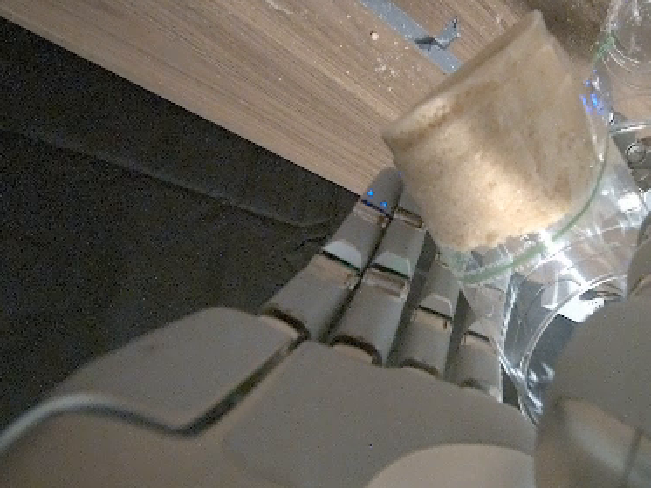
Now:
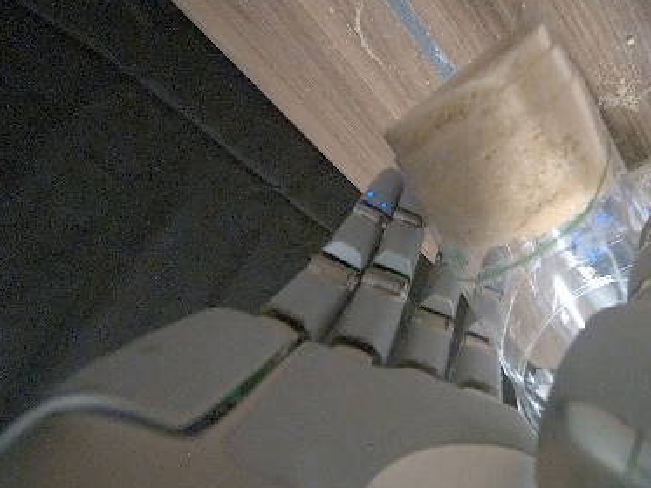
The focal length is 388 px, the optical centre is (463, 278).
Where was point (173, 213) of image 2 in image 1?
[126, 264]
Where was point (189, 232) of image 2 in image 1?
[151, 278]
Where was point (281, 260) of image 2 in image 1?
[259, 271]
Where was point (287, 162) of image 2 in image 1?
[225, 168]
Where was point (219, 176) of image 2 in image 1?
[158, 208]
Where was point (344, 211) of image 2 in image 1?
[304, 198]
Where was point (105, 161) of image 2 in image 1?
[26, 235]
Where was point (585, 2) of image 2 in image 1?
out of view
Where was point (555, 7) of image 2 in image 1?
out of view
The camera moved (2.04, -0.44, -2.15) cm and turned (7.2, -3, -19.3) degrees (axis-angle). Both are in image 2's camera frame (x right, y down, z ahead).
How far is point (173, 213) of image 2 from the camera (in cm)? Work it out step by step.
In image 1: (126, 264)
Lens distortion: small
Without the rotation = (126, 264) rotated by (-7.2, 3, 19.3) degrees = (178, 210)
Parallax in x = 178 - 173 = 5 px, too small to triangulate
Depth by eye ~ 42.6 cm
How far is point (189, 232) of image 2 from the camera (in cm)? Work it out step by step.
In image 1: (151, 278)
Lens distortion: small
Without the rotation = (151, 278) rotated by (-7.2, 3, 19.3) degrees = (194, 230)
Parallax in x = 194 - 189 = 5 px, too small to triangulate
Depth by eye ~ 43.4 cm
